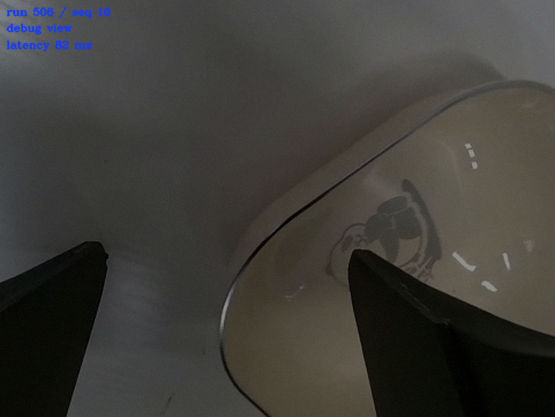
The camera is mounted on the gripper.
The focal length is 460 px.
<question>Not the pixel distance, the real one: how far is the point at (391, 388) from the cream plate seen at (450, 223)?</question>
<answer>103 millimetres</answer>
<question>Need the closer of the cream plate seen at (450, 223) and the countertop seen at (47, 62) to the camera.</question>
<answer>The countertop</answer>
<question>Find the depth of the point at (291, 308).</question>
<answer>186 millimetres</answer>
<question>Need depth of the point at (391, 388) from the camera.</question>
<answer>109 millimetres</answer>
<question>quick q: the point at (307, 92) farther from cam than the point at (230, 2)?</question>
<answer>Yes</answer>
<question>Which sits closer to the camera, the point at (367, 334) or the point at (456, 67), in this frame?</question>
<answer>The point at (367, 334)</answer>
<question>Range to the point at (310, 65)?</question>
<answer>144 millimetres</answer>
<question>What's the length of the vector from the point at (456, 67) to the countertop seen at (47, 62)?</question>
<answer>134 millimetres</answer>
